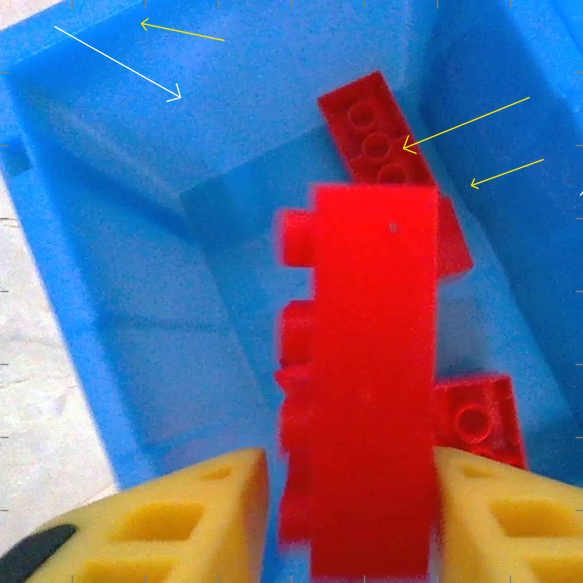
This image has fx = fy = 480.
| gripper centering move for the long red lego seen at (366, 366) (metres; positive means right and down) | 0.00, -0.03 |
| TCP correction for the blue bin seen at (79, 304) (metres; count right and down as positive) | -0.07, -0.02 |
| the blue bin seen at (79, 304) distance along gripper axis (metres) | 0.04 |
